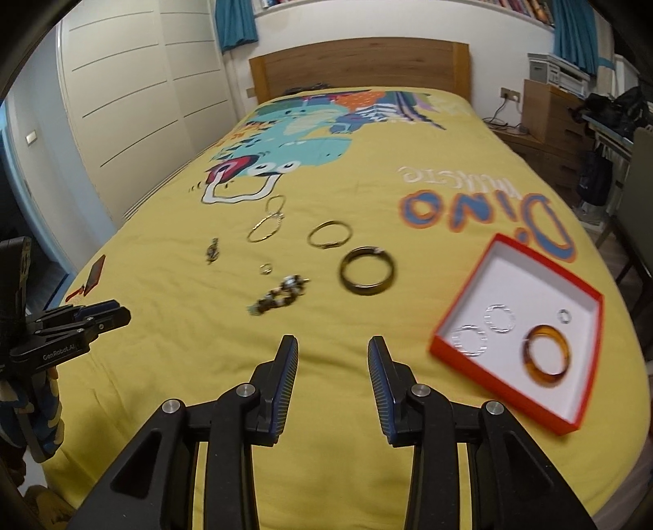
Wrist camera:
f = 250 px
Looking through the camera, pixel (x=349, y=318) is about 11.4 inches away.
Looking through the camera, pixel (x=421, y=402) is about 2.7 inches away.
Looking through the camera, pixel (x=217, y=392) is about 9.7 inches away.
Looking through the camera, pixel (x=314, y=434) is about 8.0 inches away.
